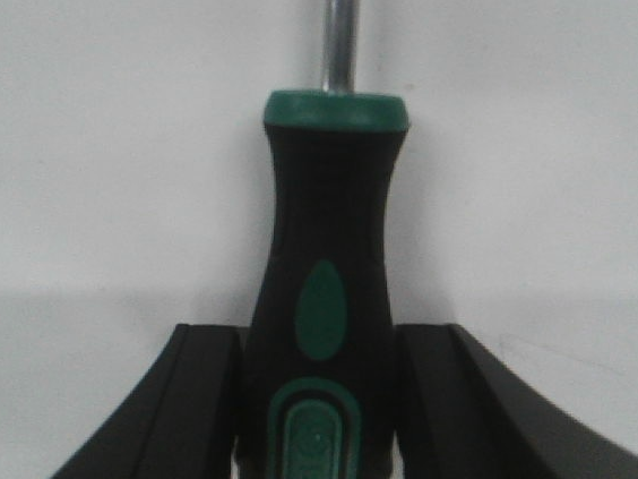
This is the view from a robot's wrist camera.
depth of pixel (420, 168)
117 mm
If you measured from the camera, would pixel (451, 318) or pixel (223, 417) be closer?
pixel (223, 417)
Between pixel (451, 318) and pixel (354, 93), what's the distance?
54 mm
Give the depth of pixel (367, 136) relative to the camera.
91 mm
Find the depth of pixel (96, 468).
71 mm
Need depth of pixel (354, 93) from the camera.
104 mm
